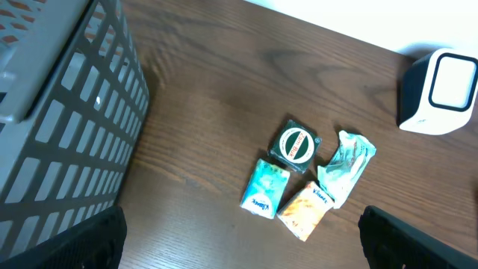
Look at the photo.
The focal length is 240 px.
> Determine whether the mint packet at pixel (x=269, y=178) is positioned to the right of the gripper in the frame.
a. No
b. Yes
b
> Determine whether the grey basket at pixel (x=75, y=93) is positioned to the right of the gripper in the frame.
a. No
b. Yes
a
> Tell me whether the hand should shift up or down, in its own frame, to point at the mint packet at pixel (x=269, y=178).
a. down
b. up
a
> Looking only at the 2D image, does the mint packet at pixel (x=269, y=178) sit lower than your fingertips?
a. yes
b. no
b
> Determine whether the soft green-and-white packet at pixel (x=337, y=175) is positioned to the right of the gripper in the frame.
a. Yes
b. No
a
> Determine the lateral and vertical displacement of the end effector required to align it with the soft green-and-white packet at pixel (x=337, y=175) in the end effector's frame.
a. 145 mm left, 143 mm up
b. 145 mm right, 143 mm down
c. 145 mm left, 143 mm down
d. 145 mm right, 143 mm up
b
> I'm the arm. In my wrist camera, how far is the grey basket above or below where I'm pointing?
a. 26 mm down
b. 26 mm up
b
